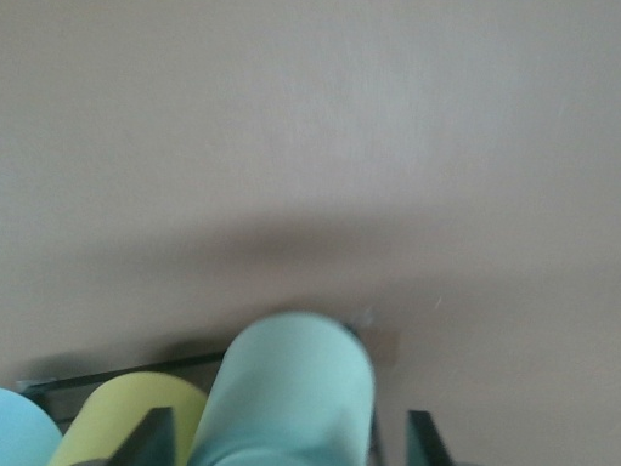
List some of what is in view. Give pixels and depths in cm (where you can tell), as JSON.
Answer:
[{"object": "yellow cup", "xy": [129, 431]}, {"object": "mint green cup", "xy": [283, 431], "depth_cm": 14.8}]

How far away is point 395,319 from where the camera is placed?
294mm

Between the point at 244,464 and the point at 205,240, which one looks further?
the point at 205,240

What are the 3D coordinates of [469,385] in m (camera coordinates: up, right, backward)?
(-0.099, 0.104, -0.298)

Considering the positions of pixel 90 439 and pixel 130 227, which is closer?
pixel 90 439

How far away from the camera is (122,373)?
0.996ft

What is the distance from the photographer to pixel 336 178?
0.935 ft

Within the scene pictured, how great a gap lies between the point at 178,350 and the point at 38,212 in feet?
0.395

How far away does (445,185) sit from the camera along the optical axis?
0.930ft

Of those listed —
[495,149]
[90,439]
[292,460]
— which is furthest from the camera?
[495,149]

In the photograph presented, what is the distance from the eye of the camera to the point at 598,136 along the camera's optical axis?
27.7 centimetres

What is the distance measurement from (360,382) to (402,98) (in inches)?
6.60

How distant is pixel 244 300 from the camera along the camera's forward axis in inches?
11.64

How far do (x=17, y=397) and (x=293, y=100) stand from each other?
212 millimetres

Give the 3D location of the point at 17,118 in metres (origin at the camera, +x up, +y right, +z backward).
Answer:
(0.068, -0.174, -0.286)

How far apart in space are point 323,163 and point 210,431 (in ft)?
0.568

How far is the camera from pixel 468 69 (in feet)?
0.902

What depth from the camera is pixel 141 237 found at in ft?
0.961
